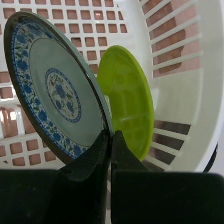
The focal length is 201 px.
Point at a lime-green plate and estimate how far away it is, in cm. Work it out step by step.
Location: (128, 101)
Edges: (111, 46), (146, 154)
Span in the image = sqrt((146 - 111)**2 + (154 - 46)**2) = 114 px
Physical span ~ 13.4 cm
Depth = focal length * physical span / span in the image = 201 * 13.4 / 114 = 23.6 cm
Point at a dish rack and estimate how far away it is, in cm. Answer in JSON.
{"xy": [191, 65], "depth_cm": 26.7}
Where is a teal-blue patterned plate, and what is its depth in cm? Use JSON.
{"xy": [56, 90], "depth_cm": 18.7}
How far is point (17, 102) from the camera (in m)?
0.283
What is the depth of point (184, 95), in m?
0.274
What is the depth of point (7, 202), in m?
0.030
